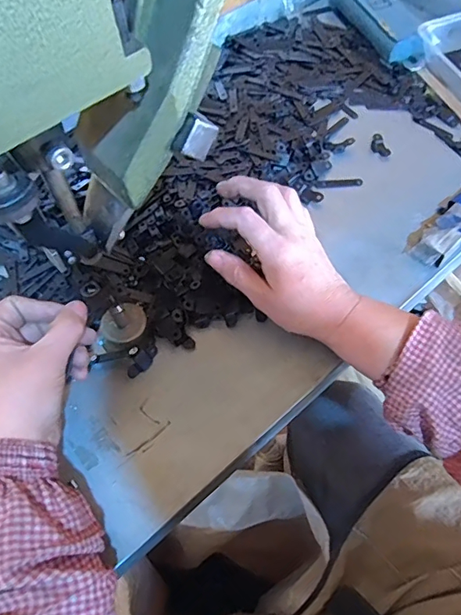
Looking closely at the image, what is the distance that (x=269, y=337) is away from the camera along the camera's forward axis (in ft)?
1.37

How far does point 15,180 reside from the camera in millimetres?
242

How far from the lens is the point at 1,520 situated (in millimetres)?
266

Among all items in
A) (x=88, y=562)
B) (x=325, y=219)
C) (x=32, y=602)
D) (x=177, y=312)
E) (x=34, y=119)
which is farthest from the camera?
(x=325, y=219)

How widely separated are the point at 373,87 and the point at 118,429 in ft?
1.63

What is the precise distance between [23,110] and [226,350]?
0.832ft

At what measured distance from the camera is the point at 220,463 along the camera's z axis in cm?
36.7

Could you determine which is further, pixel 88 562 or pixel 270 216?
pixel 270 216

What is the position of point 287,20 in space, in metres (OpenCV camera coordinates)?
(0.077, -0.371, 0.668)

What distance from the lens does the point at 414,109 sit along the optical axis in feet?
1.90

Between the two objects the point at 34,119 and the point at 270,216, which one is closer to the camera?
the point at 34,119

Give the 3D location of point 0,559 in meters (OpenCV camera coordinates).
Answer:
(-0.125, 0.137, 0.249)

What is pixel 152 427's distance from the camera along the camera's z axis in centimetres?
38.2

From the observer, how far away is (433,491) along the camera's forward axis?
1.667 feet

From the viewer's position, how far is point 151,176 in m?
0.28

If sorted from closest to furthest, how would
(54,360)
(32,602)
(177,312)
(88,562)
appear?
(32,602)
(88,562)
(54,360)
(177,312)

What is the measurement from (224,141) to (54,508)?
0.39 m

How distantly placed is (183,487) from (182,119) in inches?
9.92

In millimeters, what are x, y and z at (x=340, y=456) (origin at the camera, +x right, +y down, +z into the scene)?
(133, 182, 553)

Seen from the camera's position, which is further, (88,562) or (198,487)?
(198,487)

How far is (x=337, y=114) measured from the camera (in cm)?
57.4

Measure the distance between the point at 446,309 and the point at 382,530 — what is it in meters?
0.78

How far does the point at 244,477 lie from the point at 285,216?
38.1cm
